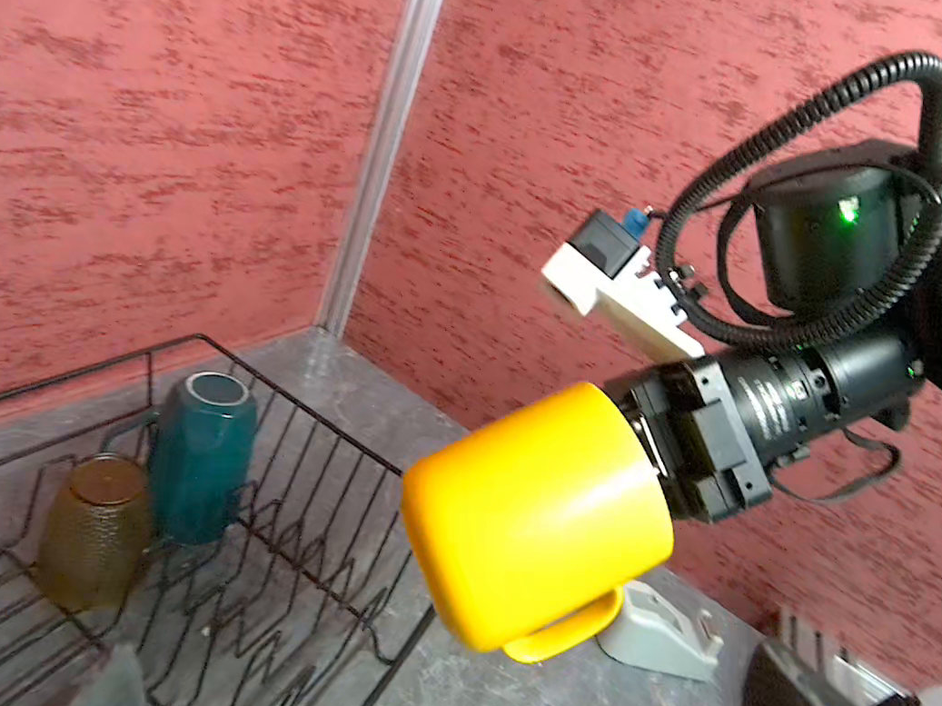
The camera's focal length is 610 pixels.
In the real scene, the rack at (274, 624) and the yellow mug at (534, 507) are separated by 333 mm, point to point.
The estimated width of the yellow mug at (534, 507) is 99 mm.
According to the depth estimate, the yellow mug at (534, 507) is 238 mm from the camera.
